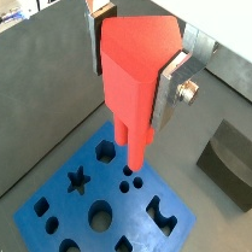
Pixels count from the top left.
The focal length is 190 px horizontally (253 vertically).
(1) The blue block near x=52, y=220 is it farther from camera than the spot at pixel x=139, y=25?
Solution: Yes.
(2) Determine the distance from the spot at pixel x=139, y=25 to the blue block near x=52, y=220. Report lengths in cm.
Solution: Looks like 29.5 cm.
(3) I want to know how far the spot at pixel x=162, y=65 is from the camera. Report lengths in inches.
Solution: I'd say 4.7 in.
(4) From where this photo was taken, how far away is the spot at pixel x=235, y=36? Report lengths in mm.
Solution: I'd estimate 65 mm.
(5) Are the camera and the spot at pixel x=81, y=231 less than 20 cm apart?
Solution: No.
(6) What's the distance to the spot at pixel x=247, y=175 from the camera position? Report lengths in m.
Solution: The depth is 0.426 m.
